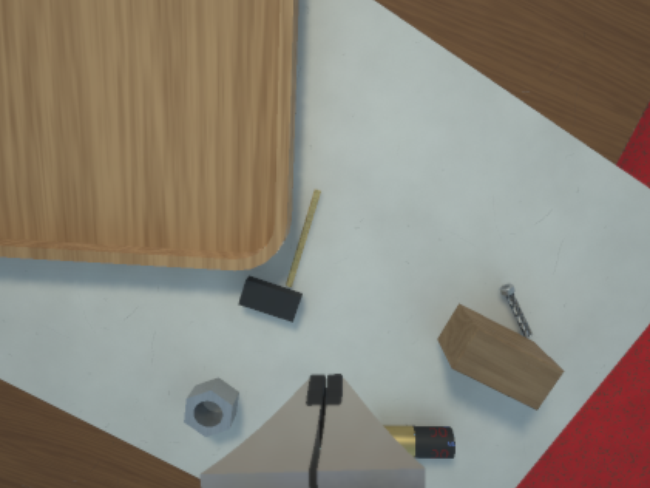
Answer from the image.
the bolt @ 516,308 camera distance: 0.262 m
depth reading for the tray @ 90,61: 0.252 m
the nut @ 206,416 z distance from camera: 0.293 m
